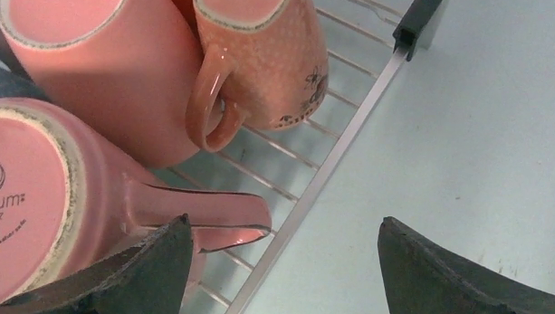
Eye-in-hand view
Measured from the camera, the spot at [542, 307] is 6.6 centimeters away.
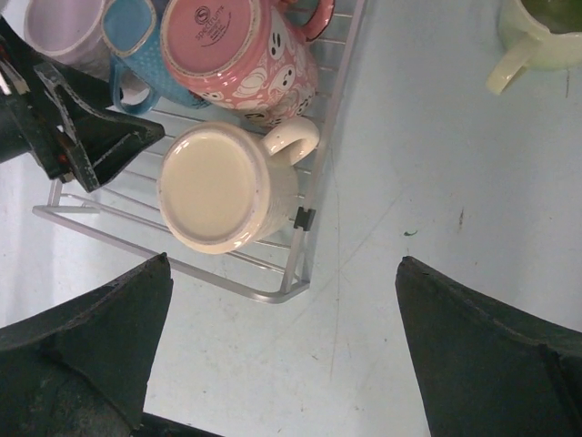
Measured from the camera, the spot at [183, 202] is 30.9 centimeters away.
